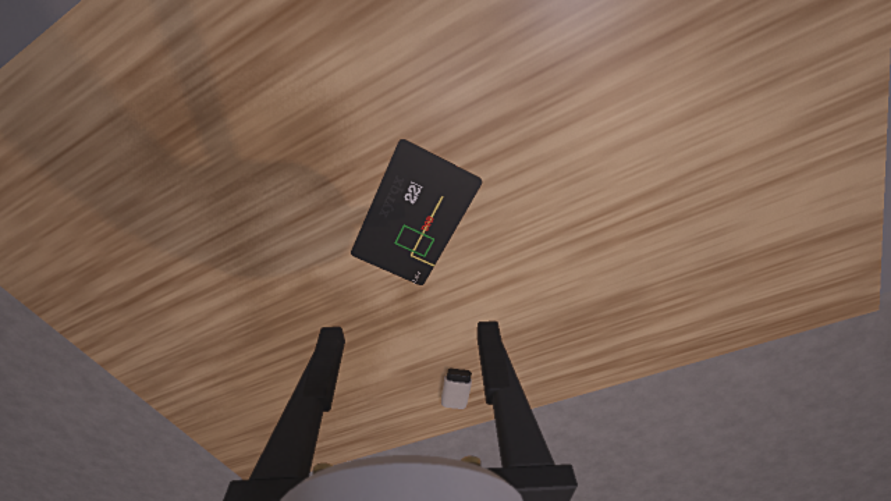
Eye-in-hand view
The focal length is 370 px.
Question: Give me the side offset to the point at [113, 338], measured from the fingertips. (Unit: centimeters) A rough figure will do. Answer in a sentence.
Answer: Centering the tool tip on the point at [113, 338] calls for a sideways translation of 25 cm left.

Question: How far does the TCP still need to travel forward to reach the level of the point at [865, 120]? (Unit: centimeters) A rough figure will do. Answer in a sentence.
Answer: The point at [865, 120] lies ahead of the gripper tips, along the gripper axis, by 9 cm.

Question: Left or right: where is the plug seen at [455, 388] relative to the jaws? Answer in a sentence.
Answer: With the gripper as reference, the plug seen at [455, 388] sits to the right.

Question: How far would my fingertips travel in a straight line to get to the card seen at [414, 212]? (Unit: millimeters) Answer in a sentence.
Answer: The gap from the gripper tips to the card seen at [414, 212] is around 102 mm.

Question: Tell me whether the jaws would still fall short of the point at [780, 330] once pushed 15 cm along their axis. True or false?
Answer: false

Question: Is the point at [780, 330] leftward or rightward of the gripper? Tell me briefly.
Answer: The point at [780, 330] lies to the gripper's right.

